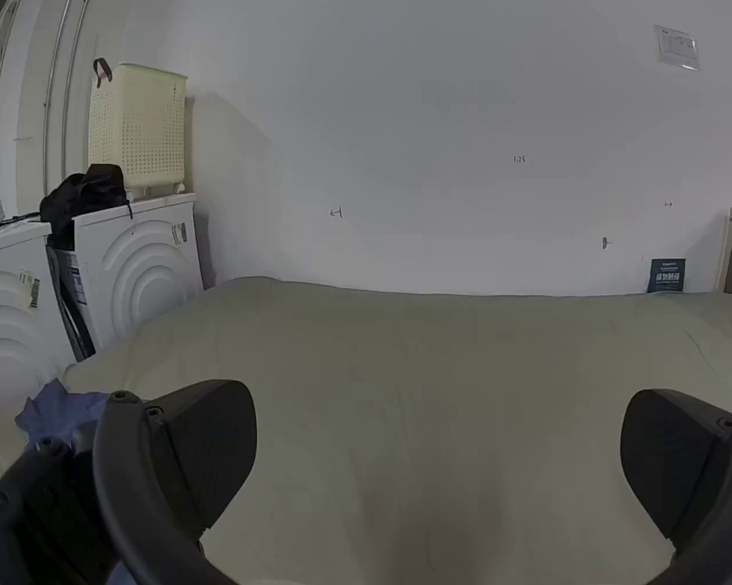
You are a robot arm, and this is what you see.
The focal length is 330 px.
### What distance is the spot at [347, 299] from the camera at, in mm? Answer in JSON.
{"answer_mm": 1076}

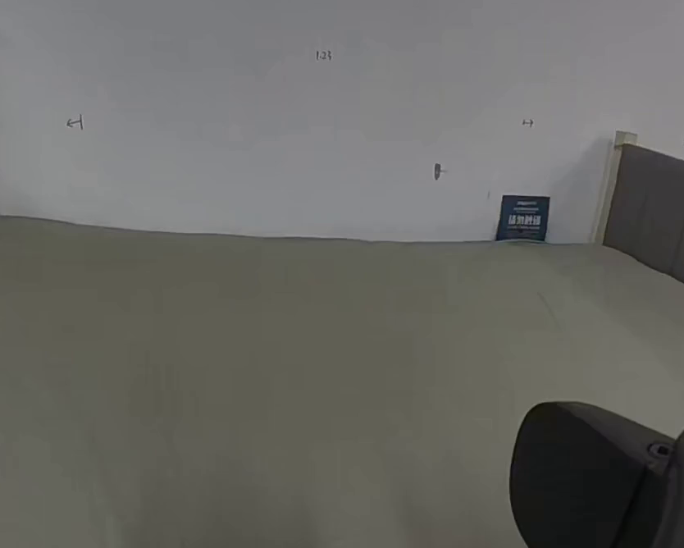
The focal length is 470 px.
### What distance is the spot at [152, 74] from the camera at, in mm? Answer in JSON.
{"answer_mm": 989}

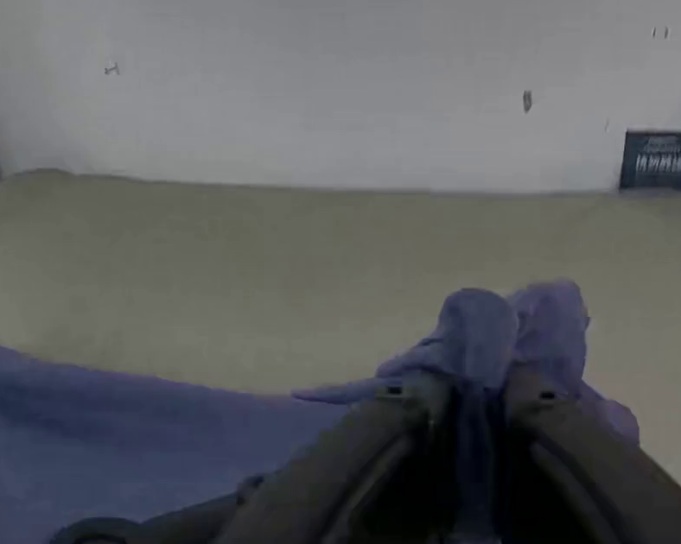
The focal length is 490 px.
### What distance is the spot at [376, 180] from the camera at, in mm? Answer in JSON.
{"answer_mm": 1070}

